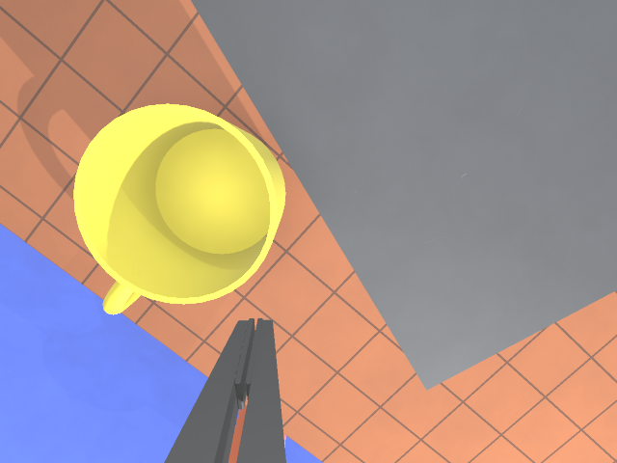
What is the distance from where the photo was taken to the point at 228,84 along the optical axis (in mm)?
216

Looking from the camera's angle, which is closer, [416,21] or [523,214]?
[416,21]

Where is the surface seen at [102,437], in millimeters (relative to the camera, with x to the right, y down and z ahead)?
(-205, 205, 331)

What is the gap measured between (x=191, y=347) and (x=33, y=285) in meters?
0.29

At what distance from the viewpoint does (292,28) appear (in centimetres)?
21.0

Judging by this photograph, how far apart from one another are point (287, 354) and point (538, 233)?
0.675 ft

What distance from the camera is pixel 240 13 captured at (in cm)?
20.7

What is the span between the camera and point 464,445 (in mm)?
277

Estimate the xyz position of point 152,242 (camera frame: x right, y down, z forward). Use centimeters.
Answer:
(-9.4, 0.7, 20.1)

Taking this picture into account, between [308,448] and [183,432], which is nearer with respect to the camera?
[183,432]

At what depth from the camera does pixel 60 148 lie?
22.2 centimetres

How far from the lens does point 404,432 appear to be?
274 millimetres

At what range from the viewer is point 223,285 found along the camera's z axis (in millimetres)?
164

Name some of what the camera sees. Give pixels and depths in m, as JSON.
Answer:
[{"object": "mug", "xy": [176, 204], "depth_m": 0.227}]

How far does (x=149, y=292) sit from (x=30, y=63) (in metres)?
0.18

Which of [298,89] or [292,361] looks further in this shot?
[292,361]

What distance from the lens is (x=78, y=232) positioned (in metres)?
0.23

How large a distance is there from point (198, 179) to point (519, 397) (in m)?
0.30
